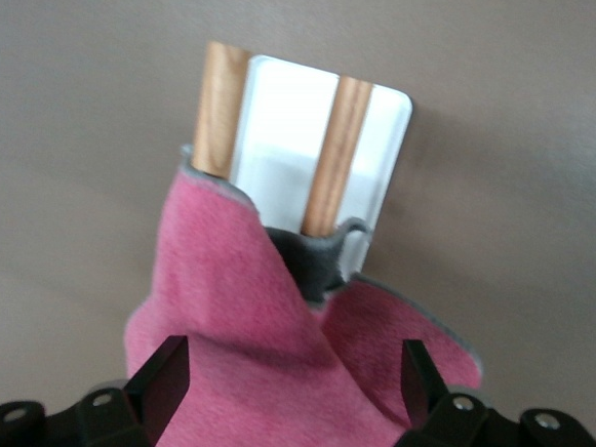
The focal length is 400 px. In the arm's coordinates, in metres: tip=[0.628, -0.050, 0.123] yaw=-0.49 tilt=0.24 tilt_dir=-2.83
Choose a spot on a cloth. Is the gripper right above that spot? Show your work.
Cloth: pixel (266, 322)
Where the gripper would land: (295, 363)
Gap right in the picture ≈ -0.009 m
Gap up in the picture ≈ 0.025 m
Picture right, in the arm's axes = (cos(yaw), sin(yaw)) = (cos(-0.49), sin(-0.49)) = (0.882, -0.471)
Picture up, in the arm's axes = (-sin(yaw), cos(yaw)) = (0.471, 0.882)
Move = gap right × picture right + gap up × picture up = -0.009 × (0.882, -0.471) + 0.025 × (0.471, 0.882) = (0.004, 0.026) m
Goal = tip + move = (0.628, -0.050) + (0.004, 0.026) = (0.632, -0.024) m
Distance to move = √(0.004² + 0.026²) = 0.026 m
Lined up (within 0.02 m)? 0.026 ≥ 0.02, so no
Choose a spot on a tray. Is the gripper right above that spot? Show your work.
Tray: pixel (286, 128)
Where the gripper would land: (295, 363)
Gap right in the picture ≈ -0.032 m
Gap up in the picture ≈ 0.090 m
Picture right, in the arm's axes = (cos(yaw), sin(yaw)) = (cos(-0.49), sin(-0.49)) = (0.882, -0.471)
Picture up, in the arm's axes = (-sin(yaw), cos(yaw)) = (0.471, 0.882)
Move = gap right × picture right + gap up × picture up = -0.032 × (0.882, -0.471) + 0.090 × (0.471, 0.882) = (0.014, 0.094) m
Goal = tip + move = (0.628, -0.050) + (0.014, 0.094) = (0.642, 0.044) m
Distance to move = √(0.014² + 0.094²) = 0.095 m
Lined up (within 0.02 m)? 0.095 ≥ 0.02, so no
